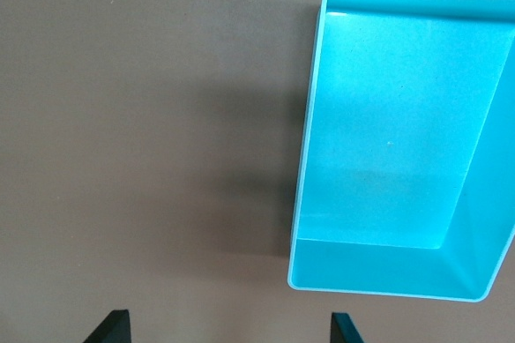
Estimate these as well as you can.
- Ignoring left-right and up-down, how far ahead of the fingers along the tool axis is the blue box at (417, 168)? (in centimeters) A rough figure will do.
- 30 cm forward.
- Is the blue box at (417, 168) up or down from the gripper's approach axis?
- Up.
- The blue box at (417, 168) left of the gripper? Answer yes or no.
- No
